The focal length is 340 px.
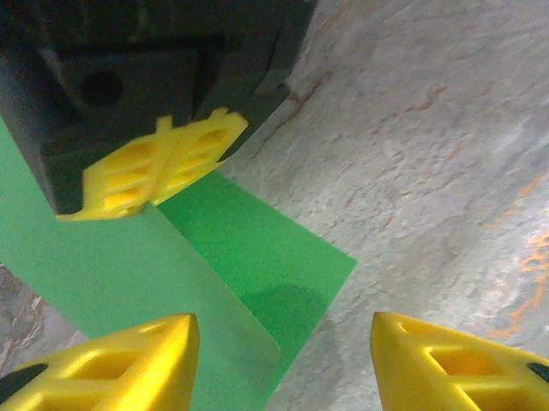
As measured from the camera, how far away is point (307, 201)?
138 mm

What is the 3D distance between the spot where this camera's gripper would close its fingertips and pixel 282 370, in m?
0.057

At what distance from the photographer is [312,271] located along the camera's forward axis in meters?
0.137

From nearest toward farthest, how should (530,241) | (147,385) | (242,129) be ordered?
(147,385)
(242,129)
(530,241)

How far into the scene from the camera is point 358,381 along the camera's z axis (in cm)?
13.2

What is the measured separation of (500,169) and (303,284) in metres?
0.085

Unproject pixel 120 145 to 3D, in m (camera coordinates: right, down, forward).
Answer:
(-0.027, -0.010, 0.058)

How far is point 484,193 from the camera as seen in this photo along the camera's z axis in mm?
122

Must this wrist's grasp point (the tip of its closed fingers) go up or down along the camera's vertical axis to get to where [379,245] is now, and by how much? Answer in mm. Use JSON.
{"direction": "up", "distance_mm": 20}

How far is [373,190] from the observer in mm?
131

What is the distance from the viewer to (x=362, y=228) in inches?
5.21

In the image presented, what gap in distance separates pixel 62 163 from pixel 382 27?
0.412 feet

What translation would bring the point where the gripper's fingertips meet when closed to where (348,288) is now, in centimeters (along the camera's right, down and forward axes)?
(2.6, -0.2, 4.1)

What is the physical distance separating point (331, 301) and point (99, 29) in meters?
0.121

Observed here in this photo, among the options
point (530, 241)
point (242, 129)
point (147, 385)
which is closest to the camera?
point (147, 385)

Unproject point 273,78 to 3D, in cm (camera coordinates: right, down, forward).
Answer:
(-0.1, -2.4, 6.4)

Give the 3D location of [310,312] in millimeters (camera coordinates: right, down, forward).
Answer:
(13, 43, 137)

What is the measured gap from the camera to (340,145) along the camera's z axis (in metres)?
0.135

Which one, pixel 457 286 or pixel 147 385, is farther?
pixel 457 286

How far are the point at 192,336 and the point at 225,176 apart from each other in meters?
0.075

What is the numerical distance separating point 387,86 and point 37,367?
13.5cm

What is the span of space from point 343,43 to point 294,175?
0.057 meters

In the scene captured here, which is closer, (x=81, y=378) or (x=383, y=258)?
(x=81, y=378)

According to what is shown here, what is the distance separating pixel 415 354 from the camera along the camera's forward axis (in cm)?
6.7

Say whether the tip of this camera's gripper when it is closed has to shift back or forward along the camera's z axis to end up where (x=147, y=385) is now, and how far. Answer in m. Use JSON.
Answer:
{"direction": "back", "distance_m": 0.031}

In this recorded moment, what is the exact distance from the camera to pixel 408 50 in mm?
129
